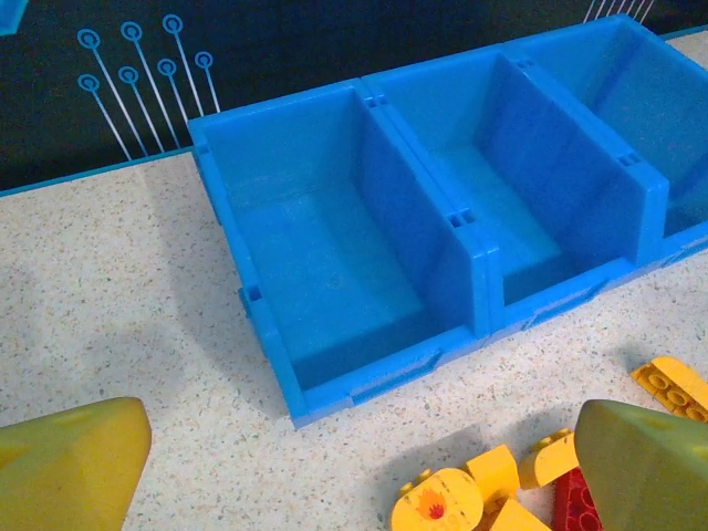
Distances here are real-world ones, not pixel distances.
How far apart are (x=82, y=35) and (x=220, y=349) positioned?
0.30m

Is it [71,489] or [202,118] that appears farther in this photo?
[202,118]

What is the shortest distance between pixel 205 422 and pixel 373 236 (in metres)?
0.22

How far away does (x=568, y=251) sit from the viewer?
0.41m

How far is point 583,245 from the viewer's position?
0.39 metres

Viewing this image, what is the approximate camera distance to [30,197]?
0.44 m

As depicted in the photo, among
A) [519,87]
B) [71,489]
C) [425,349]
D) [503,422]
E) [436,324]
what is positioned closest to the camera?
[71,489]

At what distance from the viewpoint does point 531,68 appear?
1.287 feet

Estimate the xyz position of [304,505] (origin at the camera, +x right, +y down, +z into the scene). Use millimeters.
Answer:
(-34, 168, 299)

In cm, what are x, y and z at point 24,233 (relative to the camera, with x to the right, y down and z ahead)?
(-32.1, -3.0, 41.5)

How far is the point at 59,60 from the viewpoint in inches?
15.24

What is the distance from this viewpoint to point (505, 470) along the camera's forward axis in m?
0.29

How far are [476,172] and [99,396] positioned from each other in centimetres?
41.3

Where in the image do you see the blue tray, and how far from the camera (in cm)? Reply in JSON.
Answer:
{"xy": [382, 155], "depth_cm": 36.0}

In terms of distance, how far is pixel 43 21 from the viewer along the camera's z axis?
0.36 meters

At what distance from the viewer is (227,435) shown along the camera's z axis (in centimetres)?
32.2

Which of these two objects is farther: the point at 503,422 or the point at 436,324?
the point at 436,324

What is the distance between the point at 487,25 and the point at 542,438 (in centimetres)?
47.5
